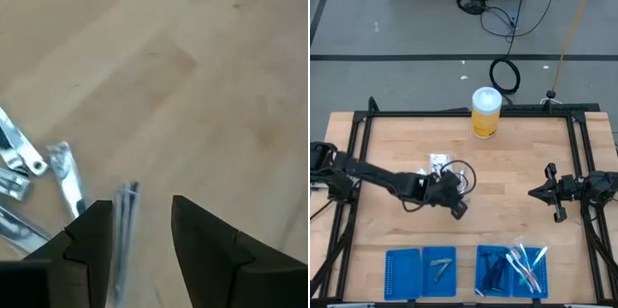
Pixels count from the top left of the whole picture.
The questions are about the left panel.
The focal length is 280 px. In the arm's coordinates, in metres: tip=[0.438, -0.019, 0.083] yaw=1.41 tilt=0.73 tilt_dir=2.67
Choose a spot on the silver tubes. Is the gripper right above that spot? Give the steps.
Silver tubes: pixel (2, 140)
Going straight down, the gripper lands at: (95, 226)
Offset right in the picture ≈ -0.068 m
Offset up in the picture ≈ 0.057 m
Picture right, in the arm's axes = (cos(yaw), sin(yaw)) = (cos(1.41), sin(1.41)) = (0.160, 0.987)
Picture up, in the arm's axes = (-sin(yaw), cos(yaw)) = (-0.987, 0.160)
Move = offset right × picture right + offset up × picture up = -0.068 × (0.160, 0.987) + 0.057 × (-0.987, 0.160) = (-0.067, -0.058) m
New position = tip + move = (0.438, -0.019) + (-0.067, -0.058) = (0.371, -0.077) m
Length of the move = √((-0.067)² + (-0.058)²) = 0.089 m
Lined up (within 0.02 m)? 0.089 ≥ 0.02, so no
